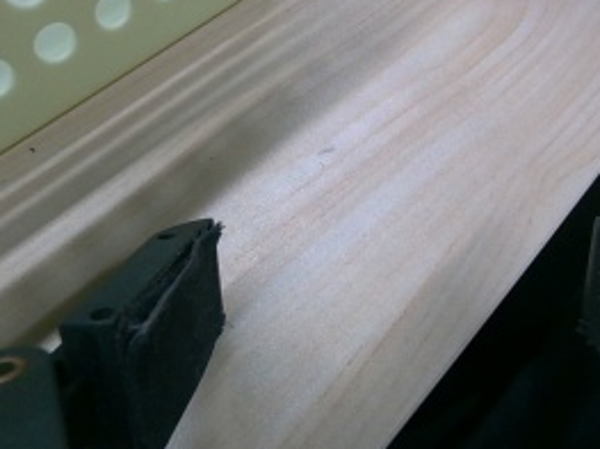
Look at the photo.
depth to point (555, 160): 135 mm.
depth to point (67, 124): 132 mm.
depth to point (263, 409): 106 mm.
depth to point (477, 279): 119 mm.
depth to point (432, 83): 144 mm.
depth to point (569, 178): 132 mm.
